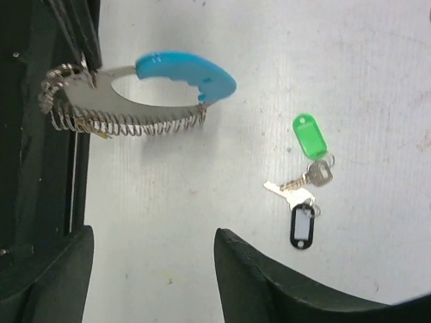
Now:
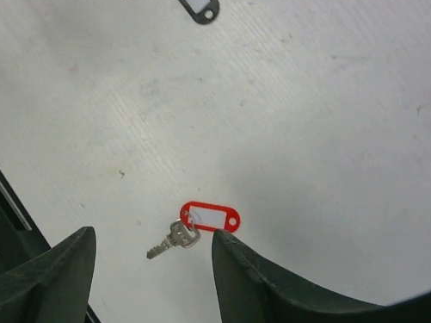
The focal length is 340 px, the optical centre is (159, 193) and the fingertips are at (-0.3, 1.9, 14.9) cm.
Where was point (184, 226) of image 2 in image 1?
out of view
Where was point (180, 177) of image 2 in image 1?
[205, 316]
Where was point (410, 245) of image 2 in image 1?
out of view
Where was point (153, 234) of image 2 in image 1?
out of view
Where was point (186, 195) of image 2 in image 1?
out of view
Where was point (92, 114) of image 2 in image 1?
[181, 231]
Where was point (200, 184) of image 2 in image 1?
out of view
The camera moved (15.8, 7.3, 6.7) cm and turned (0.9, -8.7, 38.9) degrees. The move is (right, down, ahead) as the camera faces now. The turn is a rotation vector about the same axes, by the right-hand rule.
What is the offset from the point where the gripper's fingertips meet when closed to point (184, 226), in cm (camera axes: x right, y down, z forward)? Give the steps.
Same point in image 1: out of view, so can't triangulate
Estimated depth ≈ 28.6 cm
Right of the camera = (x − centre x) × depth ÷ focal length = (184 − 159) × 28.6 ÷ 340 = 2.1 cm
Down from the camera = (y − centre y) × depth ÷ focal length = (226 − 193) × 28.6 ÷ 340 = 2.8 cm
From the fingertips = (right, down, depth) − fingertips = (2.1, 2.8, 28.6) − (-0.3, 1.9, 14.9) = (2.4, 0.9, 13.7) cm
Between the fingers? no
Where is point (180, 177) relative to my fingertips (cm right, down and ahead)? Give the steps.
Same point in image 1: (205, 316)
Lens distortion: small
Without the rotation = (205, 316) rotated by (-0.9, 8.7, -38.9) degrees = (329, 251)
Disparity in x = 329 − 180 = 149 px
Pixels from centre = 329 − 159 = 170 px
Depth = (focal length × move right − pixels from centre × move ahead) ÷ disparity = (340 × 15.8 − 170 × 6.7) ÷ 149 = (5372 − 1139) ÷ 149 = 4233 ÷ 149 = 28.4 cm
Right of the camera = (x − centre x) × depth ÷ focal length = (180 − 159) × 28.4 ÷ 340 = 1.8 cm
Down from the camera = (y − centre y) × depth ÷ focal length = (177 − 193) × 28.4 ÷ 340 = -1.3 cm
From the fingertips = (right, down, depth) − fingertips = (1.8, -1.3, 28.4) − (-0.3, 1.9, 14.9) = (2.1, -3.2, 13.5) cm
Between the fingers? no
